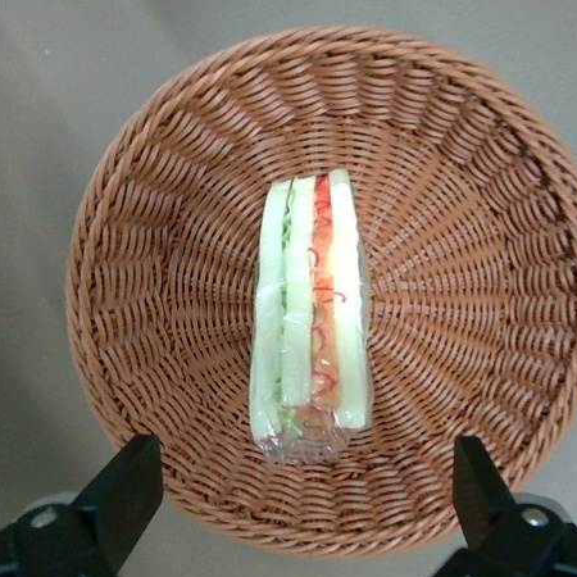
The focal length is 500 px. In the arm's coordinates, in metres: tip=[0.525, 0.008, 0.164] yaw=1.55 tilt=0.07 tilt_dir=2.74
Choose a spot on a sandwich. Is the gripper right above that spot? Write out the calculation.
Sandwich: pixel (309, 322)
Spot straight below the gripper: (315, 404)
Offset right in the image ~ -0.004 m
Offset up in the image ~ 0.029 m
Image right, in the arm's axes = (cos(yaw), sin(yaw)) = (cos(1.55), sin(1.55)) = (0.021, 1.000)
Image up, in the arm's axes = (-sin(yaw), cos(yaw)) = (-1.000, 0.021)
Move = offset right * image right + offset up * image up = -0.004 * (0.021, 1.000) + 0.029 * (-1.000, 0.021) = (-0.029, -0.003) m
New position = tip + move = (0.525, 0.008) + (-0.029, -0.003) = (0.496, 0.005) m
Distance to move = sqrt((-0.029)**2 + (-0.003)**2) = 0.029 m
Lined up (within 0.02 m)? 0.029 >= 0.02, so no
